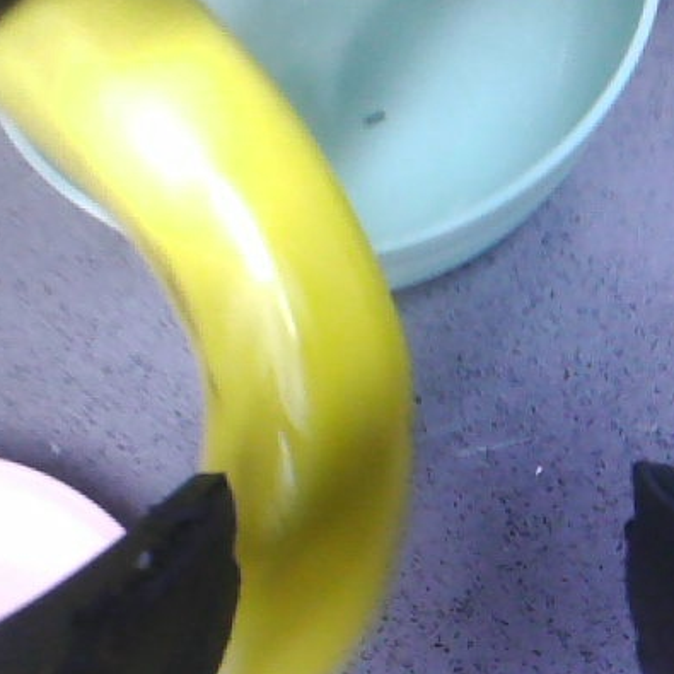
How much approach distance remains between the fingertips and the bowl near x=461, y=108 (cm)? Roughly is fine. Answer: 23
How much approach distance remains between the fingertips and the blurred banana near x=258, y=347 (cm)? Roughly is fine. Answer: 2
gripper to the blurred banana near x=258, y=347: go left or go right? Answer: left
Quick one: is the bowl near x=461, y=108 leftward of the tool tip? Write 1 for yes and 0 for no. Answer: 0
